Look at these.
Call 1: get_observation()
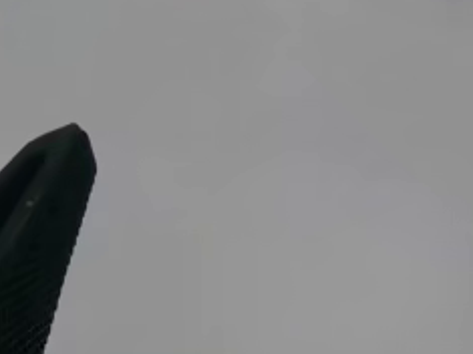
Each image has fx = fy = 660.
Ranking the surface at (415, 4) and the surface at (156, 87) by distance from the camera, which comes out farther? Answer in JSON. {"value": "surface at (415, 4)"}
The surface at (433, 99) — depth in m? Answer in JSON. {"value_m": 0.370}
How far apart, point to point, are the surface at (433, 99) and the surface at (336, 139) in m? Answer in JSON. {"value_m": 0.071}
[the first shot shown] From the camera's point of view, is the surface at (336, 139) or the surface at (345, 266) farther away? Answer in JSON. {"value": "surface at (336, 139)"}
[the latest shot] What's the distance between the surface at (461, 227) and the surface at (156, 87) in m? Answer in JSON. {"value_m": 0.182}
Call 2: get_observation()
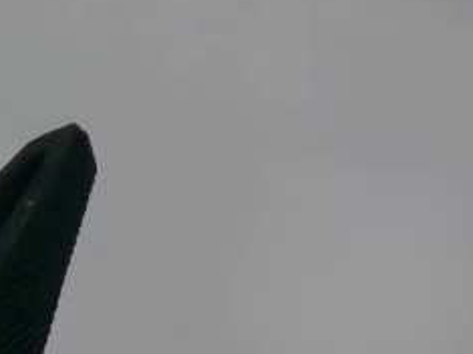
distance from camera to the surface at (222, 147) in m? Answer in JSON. {"value_m": 0.336}
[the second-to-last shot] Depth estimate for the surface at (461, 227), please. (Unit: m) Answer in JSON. {"value_m": 0.300}
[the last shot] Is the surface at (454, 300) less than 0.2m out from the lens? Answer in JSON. {"value": false}
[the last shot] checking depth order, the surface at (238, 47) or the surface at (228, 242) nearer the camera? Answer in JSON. {"value": "surface at (228, 242)"}
